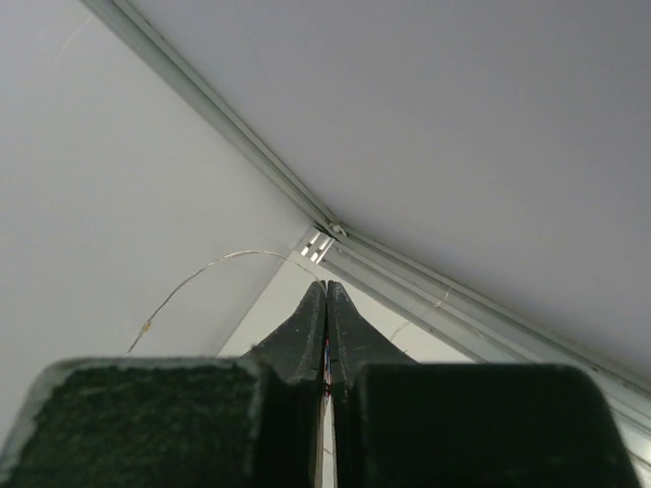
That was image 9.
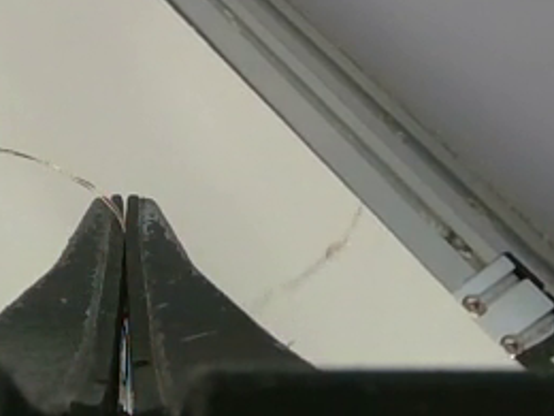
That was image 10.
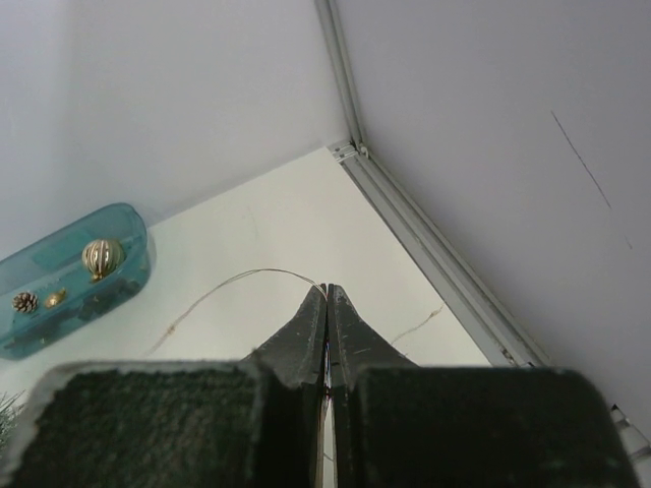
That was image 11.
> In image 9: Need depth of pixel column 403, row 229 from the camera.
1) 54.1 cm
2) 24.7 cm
1
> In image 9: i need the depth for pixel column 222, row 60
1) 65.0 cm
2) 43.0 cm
2
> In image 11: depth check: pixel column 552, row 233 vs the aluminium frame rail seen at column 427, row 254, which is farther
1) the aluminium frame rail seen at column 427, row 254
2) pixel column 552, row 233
1
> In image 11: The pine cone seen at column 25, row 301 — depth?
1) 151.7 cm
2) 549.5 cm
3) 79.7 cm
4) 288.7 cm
3
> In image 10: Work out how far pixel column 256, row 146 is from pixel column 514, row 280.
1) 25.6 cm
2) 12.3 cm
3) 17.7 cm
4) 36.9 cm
3
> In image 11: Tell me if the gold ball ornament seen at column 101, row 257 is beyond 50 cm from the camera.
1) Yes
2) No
1
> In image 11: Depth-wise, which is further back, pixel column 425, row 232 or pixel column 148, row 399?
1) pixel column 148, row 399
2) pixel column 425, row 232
2
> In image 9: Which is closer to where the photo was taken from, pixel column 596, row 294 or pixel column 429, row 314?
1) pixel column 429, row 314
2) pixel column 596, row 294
2
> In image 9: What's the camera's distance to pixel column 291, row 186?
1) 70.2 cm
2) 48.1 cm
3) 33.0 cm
1
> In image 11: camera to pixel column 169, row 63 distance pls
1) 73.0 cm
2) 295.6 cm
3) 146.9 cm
1
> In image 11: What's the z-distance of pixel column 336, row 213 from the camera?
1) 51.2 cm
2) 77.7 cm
2
